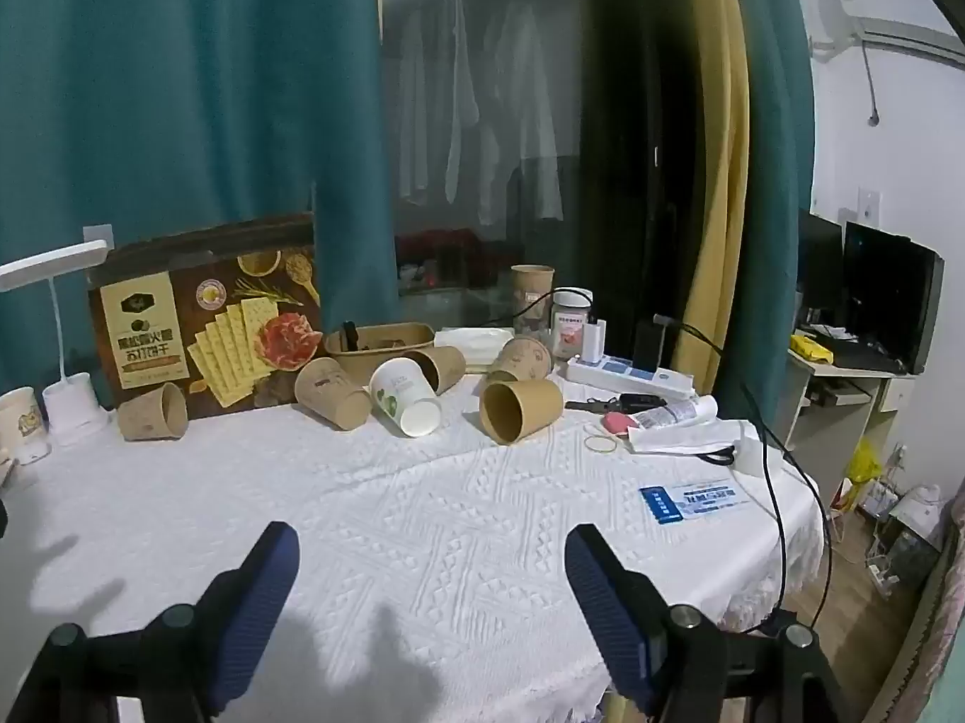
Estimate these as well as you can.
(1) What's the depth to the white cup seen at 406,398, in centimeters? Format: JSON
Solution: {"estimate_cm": 49.7}
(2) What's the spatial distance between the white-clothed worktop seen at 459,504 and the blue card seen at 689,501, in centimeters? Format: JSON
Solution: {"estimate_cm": 23.7}
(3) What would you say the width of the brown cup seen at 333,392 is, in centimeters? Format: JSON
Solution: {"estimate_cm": 6.4}
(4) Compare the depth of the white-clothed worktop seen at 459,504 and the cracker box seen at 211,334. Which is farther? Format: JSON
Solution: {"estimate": "cracker box"}
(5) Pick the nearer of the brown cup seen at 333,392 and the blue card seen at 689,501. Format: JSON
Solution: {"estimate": "blue card"}
